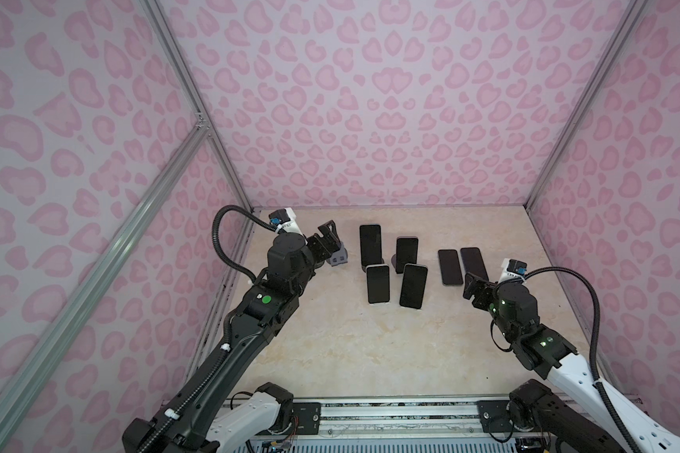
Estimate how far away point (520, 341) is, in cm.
57.7
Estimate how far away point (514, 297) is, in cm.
58.0
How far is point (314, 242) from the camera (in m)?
0.626
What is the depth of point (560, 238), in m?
1.090
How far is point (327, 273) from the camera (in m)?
1.031
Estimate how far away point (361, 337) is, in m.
0.886
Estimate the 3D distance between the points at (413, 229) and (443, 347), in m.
0.463
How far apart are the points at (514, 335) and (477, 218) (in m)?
0.665
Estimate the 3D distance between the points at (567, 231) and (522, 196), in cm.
25.0
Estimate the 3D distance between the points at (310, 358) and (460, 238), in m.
0.684
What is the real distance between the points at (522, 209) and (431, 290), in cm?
58.1
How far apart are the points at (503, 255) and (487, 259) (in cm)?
6.7
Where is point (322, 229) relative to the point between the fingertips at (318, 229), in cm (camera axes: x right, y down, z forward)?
2.5, 0.1, -9.3
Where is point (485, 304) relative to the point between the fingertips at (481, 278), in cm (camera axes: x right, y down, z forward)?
-2.4, 4.8, -9.2
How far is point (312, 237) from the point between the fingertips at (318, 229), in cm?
11.2
